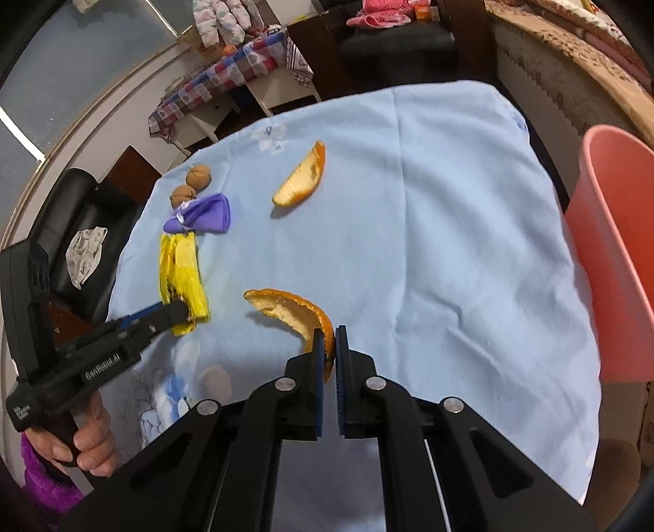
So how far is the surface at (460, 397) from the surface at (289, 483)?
11.5 cm
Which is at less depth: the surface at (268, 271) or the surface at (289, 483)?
the surface at (289, 483)
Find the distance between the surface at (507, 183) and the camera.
14.2 cm
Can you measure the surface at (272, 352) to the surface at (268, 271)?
6.3 cm
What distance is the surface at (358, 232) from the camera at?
17.7 cm
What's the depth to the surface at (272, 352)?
16.1 cm
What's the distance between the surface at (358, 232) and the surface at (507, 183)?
12.1 cm
